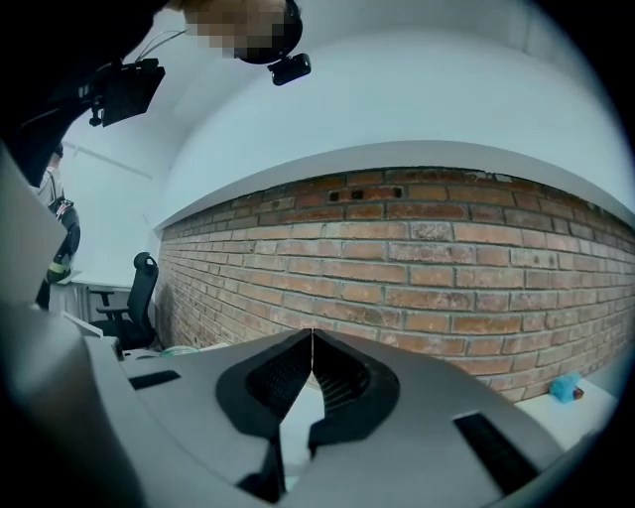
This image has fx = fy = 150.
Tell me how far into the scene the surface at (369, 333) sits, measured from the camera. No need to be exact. The depth is 0.36m.
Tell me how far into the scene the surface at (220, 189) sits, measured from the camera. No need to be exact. The depth is 0.54m.
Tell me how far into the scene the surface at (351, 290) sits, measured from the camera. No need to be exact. The depth is 0.40m.
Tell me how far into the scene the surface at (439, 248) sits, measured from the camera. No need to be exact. The depth is 0.32m.
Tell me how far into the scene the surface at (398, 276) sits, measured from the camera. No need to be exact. The depth is 0.35m.
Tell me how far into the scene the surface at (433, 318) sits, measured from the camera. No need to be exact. The depth is 0.30m.
